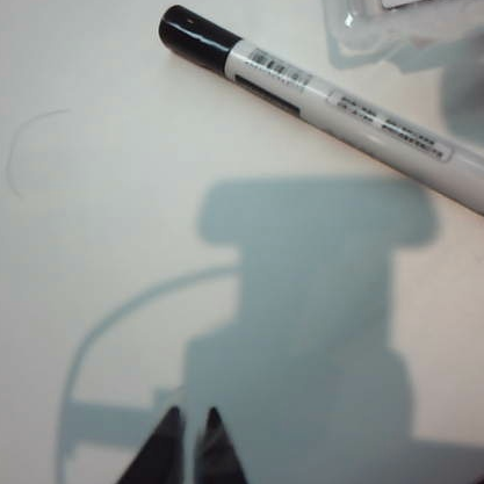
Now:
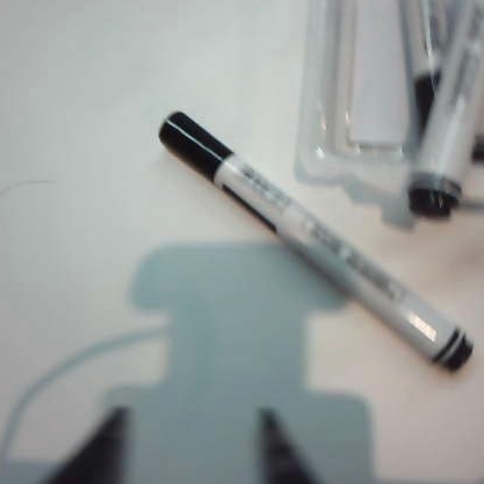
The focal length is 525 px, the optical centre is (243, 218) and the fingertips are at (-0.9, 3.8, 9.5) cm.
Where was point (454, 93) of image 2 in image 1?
out of view
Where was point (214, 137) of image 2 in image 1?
[218, 26]
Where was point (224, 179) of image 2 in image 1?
[235, 69]
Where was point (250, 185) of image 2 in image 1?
[264, 71]
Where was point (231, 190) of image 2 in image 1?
[245, 80]
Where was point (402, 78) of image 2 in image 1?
out of view
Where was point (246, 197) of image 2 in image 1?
[262, 84]
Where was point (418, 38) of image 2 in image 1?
out of view
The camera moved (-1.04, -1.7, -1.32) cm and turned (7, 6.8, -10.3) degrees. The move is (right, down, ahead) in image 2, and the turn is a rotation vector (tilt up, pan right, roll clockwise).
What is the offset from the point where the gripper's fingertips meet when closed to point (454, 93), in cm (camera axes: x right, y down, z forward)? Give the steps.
Match in image 1: out of view, so can't triangulate
Depth by eye ≈ 16.7 cm
Right of the camera = (x − centre x) × depth / focal length = (454 − 243) × 16.7 / 525 = 6.7 cm
Down from the camera = (y − centre y) × depth / focal length = (93 − 218) × 16.7 / 525 = -4.0 cm
From the fingertips = (right, down, depth) − fingertips = (6.7, -4.0, 16.7) − (-0.9, 3.8, 9.5) = (7.6, -7.8, 7.2) cm
Between the fingers? no
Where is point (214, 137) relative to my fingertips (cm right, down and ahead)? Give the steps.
Match in image 1: (218, 26)
Lens distortion: small
With the camera's turn undone = (218, 26) rotated by (-7, -6.8, 10.3) degrees = (186, 88)
Disparity in y = 88 − 137 = -49 px
Pixels from centre = 88 − 218 = -130 px
Depth = (focal length × move down − pixels from centre × move ahead) / disparity = (525 × (-1.7) − (-130) × (-1.32)) / (-49) = (-892.5 − 171.6) / (-49) = -1064.1 / (-49) = 21.7 cm
Right of the camera = (x − centre x) × depth / focal length = (214 − 243) × 21.7 / 525 = -1.2 cm
Down from the camera = (y − centre y) × depth / focal length = (137 − 218) × 21.7 / 525 = -3.3 cm
From the fingertips = (right, down, depth) − fingertips = (-1.2, -3.3, 21.7) − (-0.9, 3.8, 9.5) = (-0.3, -7.1, 12.2) cm
Between the fingers? no
